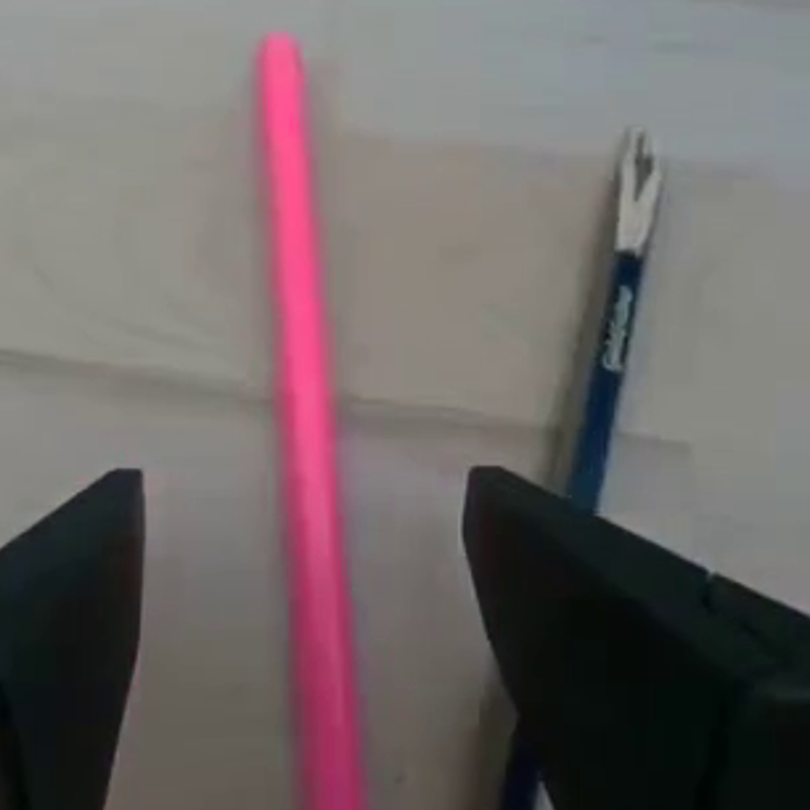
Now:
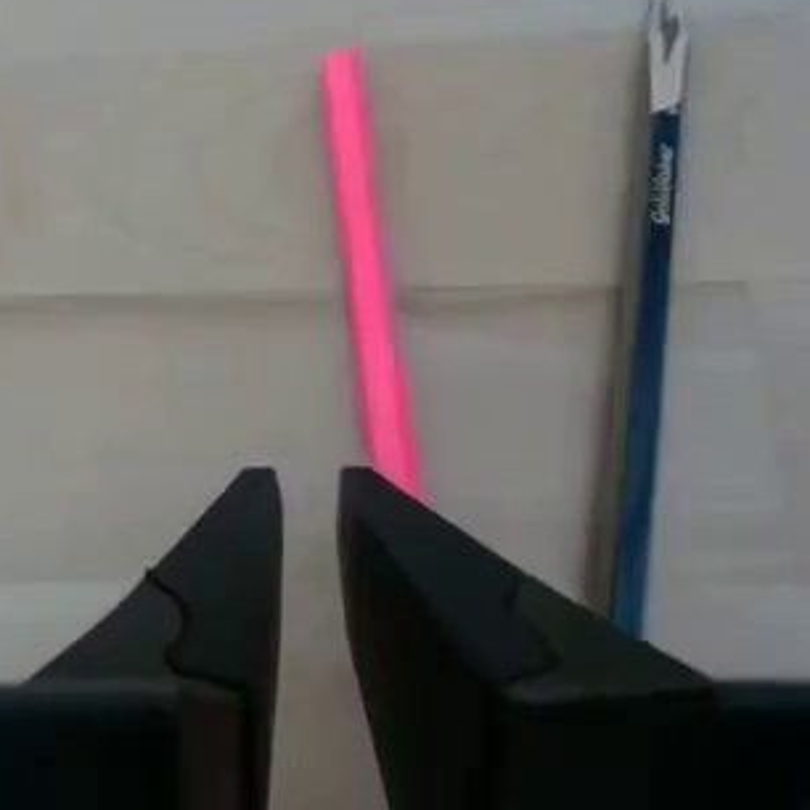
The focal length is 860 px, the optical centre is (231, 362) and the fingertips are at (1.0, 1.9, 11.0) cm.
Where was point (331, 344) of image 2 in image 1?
[247, 440]
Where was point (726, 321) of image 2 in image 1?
[662, 480]
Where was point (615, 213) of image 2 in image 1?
[563, 349]
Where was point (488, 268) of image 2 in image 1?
[424, 385]
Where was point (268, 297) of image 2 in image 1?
[183, 379]
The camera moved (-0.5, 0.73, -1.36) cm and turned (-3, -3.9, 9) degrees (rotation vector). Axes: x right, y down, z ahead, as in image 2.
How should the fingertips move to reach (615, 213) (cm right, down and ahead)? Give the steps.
In image 1: (563, 349)
Lens distortion: small
With the camera's turn undone = (563, 349) rotated by (3, 3.9, -9) degrees = (623, 245)
Disparity in y = 245 - 213 = 32 px
Pixels from centre = 245 - 362 = -117 px
Depth = (focal length × move down - pixels from centre × move ahead) / disparity = (860 × 0.73 - (-117) × (-1.36)) / 32 = (627.8 - 159.12) / 32 = 468.68 / 32 = 14.6 cm
Right of the camera = (x - centre x) × depth / focal length = (615 - 231) × 14.6 / 860 = 6.5 cm
Down from the camera = (y - centre y) × depth / focal length = (213 - 362) × 14.6 / 860 = -2.5 cm
From the fingertips = (right, down, depth) - fingertips = (6.5, -2.5, 14.6) - (1.0, 1.9, 11.0) = (5.5, -4.4, 3.6) cm
Would closing now pinch that exact spot? no
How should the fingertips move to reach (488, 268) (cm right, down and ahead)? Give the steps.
In image 1: (424, 385)
Lens distortion: small
With the camera's turn undone = (424, 385) rotated by (3, 3.9, -9) degrees = (484, 304)
Disparity in y = 304 - 268 = 36 px
Pixels from centre = 304 - 362 = -58 px
Depth = (focal length × move down - pixels from centre × move ahead) / disparity = (860 × 0.73 - (-58) × (-1.36)) / 36 = (627.8 - 78.88) / 36 = 548.92 / 36 = 15.2 cm
Right of the camera = (x - centre x) × depth / focal length = (488 - 231) × 15.2 / 860 = 4.5 cm
Down from the camera = (y - centre y) × depth / focal length = (268 - 362) × 15.2 / 860 = -1.7 cm
From the fingertips = (right, down, depth) - fingertips = (4.5, -1.7, 15.2) - (1.0, 1.9, 11.0) = (3.5, -3.6, 4.2) cm
Would closing now pinch that exact spot? no
